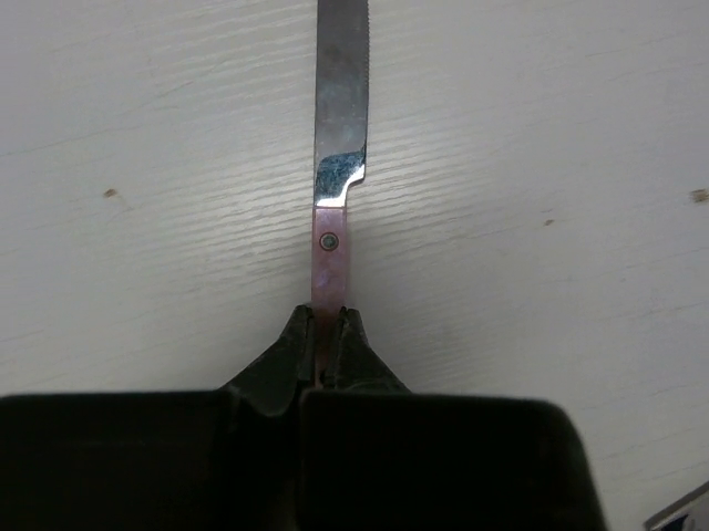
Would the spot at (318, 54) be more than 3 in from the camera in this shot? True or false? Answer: true
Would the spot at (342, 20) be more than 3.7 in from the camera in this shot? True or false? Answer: true
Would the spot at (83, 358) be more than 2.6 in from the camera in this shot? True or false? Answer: true
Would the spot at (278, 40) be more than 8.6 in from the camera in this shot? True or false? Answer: false
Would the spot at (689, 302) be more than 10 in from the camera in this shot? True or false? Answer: false
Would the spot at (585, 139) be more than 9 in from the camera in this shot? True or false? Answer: false
